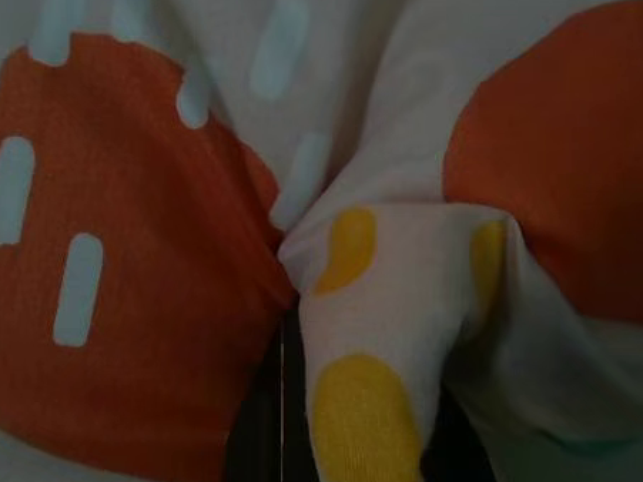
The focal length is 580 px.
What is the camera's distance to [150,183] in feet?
0.305

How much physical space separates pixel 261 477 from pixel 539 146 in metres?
0.056

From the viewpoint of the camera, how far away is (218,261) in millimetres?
96

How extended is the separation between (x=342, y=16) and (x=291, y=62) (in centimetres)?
1.3

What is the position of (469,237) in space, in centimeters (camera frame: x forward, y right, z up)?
(7.8, 2.0, 0.0)

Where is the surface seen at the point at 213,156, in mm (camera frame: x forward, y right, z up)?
(99, -19, 15)

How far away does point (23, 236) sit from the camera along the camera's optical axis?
0.087 meters

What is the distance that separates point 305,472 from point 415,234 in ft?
0.107

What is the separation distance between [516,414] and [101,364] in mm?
62

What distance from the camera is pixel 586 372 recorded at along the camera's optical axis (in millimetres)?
85

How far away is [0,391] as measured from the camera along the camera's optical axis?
0.084 m

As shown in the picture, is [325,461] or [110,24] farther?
[110,24]

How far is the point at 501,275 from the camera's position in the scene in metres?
0.080

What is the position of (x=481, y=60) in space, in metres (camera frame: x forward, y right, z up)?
(0.094, 0.026, 0.029)

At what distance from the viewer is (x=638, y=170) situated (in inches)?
2.94

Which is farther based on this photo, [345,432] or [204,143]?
[204,143]

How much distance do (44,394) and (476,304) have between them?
0.064 m

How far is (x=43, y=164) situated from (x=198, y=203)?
0.025 meters

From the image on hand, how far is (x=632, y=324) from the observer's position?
0.087 m

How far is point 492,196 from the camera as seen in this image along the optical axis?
0.280 feet
